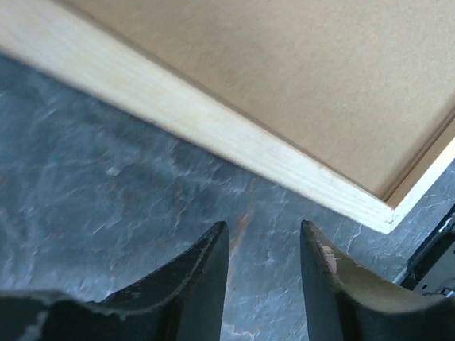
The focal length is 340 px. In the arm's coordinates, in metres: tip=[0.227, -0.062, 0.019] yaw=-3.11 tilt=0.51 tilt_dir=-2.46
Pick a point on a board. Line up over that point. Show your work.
Board: pixel (31, 26)
Spot straight below the gripper: (248, 206)
Offset right in the picture ≈ -0.058 m
Offset up in the picture ≈ 0.086 m
Picture right, in the arm's axes = (cos(yaw), sin(yaw)) = (cos(-3.11), sin(-3.11)) = (-1.000, -0.032)
Picture up, in the arm's axes = (-sin(yaw), cos(yaw)) = (0.032, -1.000)
Move = offset right × picture right + offset up × picture up = -0.058 × (-1.000, -0.032) + 0.086 × (0.032, -1.000) = (0.061, -0.084) m
Target = tip + move = (0.227, -0.062) + (0.061, -0.084) = (0.288, -0.146) m
Length of the move = √(0.061² + (-0.084)²) = 0.104 m
Already lined up (within 0.02 m)? 0.104 ≥ 0.02, so no
